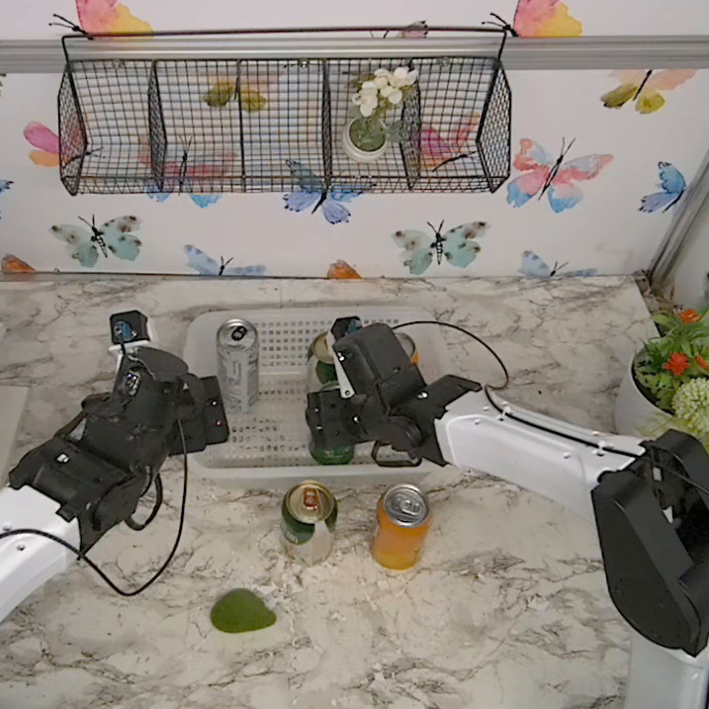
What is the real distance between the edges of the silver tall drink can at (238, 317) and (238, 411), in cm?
14.0
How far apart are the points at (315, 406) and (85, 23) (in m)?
0.57
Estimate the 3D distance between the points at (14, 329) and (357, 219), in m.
0.57
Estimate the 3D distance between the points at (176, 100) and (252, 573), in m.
0.62
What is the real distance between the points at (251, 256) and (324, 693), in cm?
67.7
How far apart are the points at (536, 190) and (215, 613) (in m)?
0.77
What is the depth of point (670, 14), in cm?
92.4
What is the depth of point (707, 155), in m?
1.08
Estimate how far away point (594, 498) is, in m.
0.52
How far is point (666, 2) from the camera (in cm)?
91.6
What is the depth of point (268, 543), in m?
0.94
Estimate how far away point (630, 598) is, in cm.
52.5
